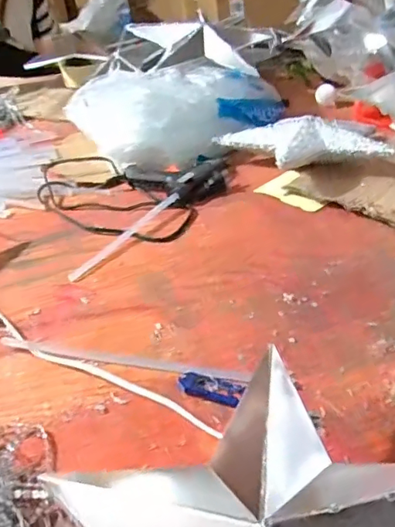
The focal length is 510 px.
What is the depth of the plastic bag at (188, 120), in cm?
82.0
